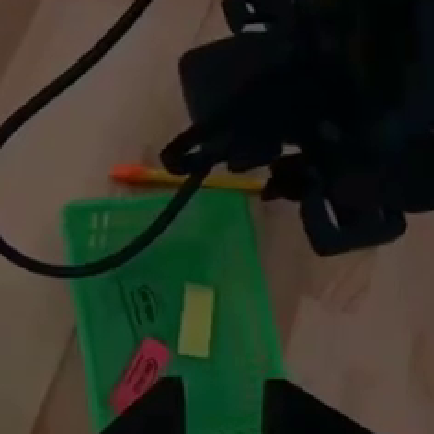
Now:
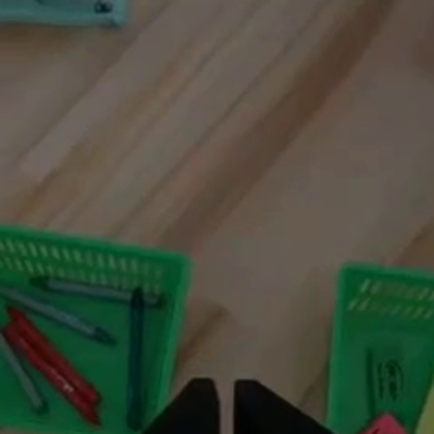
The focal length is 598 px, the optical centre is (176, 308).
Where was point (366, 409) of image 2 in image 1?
[131, 337]
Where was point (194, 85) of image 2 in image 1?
out of view
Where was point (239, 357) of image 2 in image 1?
out of view
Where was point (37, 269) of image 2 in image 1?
out of view
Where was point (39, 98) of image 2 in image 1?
out of view
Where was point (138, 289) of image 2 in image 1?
out of view
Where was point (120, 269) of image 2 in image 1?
out of view
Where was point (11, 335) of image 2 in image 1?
out of view
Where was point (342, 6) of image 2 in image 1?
out of view
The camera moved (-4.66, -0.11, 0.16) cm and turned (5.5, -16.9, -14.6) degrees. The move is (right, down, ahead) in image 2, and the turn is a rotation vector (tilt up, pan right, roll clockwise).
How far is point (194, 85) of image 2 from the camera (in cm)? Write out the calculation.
Match in image 1: out of view, so can't triangulate
Estimated depth ≈ 44.3 cm
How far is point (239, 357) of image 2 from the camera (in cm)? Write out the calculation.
Match in image 1: out of view, so can't triangulate
Estimated depth ≈ 38.9 cm
